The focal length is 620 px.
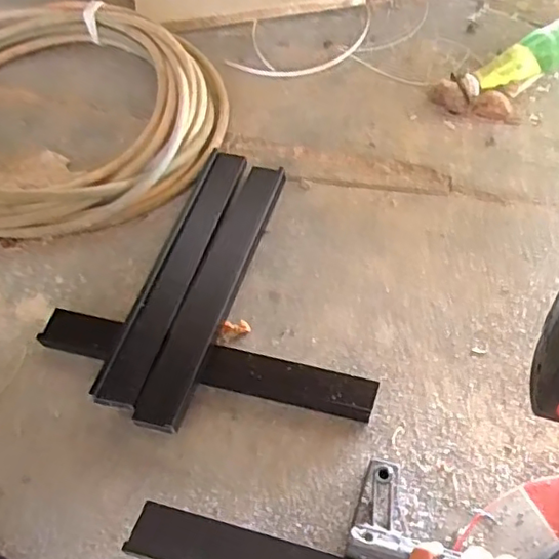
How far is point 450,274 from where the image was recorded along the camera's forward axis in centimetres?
73.1

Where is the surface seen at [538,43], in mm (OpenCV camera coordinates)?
(359, -318, 871)

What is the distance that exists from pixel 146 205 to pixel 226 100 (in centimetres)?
20.3

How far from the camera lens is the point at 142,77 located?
3.127 feet

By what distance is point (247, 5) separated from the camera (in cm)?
102.4

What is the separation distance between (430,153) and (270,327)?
0.33m

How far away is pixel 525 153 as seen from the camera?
0.83 meters

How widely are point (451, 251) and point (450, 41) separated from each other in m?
0.40

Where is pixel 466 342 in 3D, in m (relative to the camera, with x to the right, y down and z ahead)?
(0.212, 0.072, 0.676)

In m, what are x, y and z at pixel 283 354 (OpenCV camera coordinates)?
(0.006, 0.087, 0.694)

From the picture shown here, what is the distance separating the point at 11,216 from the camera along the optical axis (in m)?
0.80

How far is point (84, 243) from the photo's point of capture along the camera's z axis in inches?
31.26

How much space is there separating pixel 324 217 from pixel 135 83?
0.35 meters

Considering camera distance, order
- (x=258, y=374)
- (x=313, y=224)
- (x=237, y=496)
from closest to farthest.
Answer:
1. (x=237, y=496)
2. (x=258, y=374)
3. (x=313, y=224)

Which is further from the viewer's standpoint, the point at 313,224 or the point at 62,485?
the point at 313,224

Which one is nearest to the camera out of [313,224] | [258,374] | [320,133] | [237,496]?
[237,496]

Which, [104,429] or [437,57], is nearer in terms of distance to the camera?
[104,429]

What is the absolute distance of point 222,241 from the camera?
2.554ft

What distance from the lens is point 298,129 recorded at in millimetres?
888

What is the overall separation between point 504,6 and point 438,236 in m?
0.48

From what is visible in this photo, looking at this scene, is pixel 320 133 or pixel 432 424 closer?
pixel 432 424

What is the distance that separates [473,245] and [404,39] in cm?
39.1

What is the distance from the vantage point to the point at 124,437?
2.083 ft
